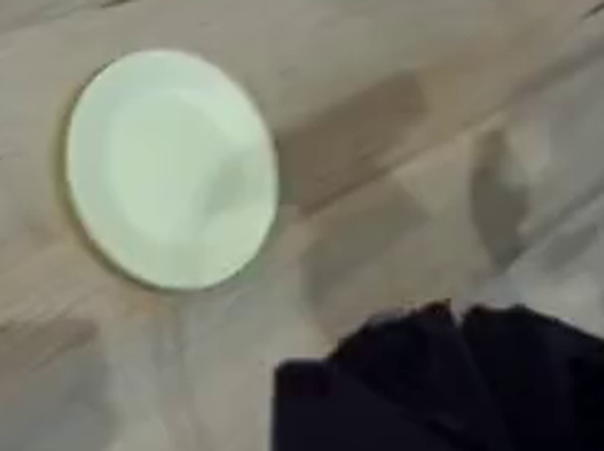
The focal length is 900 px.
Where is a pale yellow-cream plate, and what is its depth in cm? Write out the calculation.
Pixel: (173, 178)
Edge pixels: (171, 50), (171, 287)
Apparent span = 287 - 50 = 237 px
Physical span ≈ 11.6 cm
Distance = focal length * physical span / apparent span = 900 * 11.6 / 237 = 44.1 cm
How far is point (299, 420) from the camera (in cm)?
15.3
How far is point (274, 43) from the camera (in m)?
0.484
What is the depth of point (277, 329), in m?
0.459
